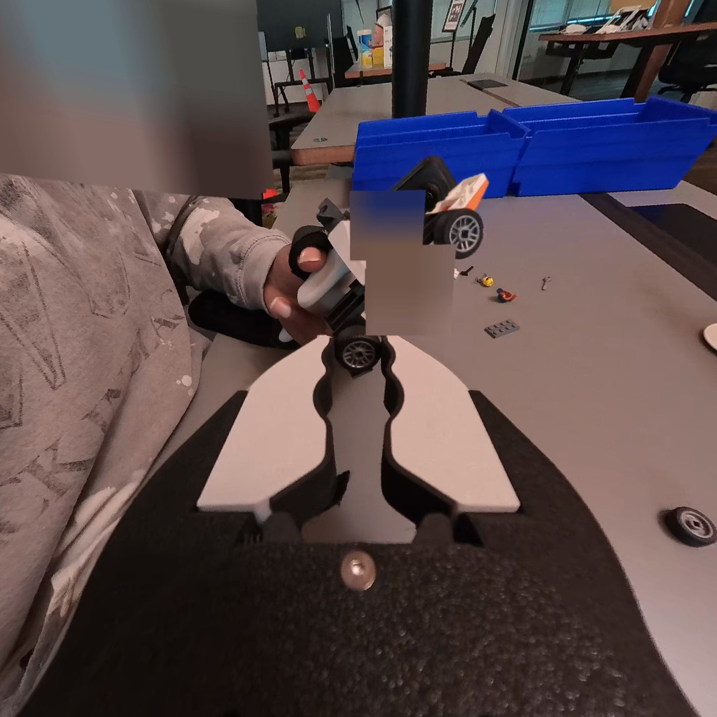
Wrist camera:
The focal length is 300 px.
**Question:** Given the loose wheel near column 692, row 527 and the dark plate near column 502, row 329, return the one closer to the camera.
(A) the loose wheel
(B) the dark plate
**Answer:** A

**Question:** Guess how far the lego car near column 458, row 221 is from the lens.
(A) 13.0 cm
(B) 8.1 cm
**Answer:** A

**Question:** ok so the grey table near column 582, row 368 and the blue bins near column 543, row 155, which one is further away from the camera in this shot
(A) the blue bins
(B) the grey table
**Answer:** A

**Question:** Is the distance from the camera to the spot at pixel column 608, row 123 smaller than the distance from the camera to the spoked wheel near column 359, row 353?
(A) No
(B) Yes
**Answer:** A

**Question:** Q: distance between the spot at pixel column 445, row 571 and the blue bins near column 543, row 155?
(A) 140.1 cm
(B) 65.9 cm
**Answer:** B

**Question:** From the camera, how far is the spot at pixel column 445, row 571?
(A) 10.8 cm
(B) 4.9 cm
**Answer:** B

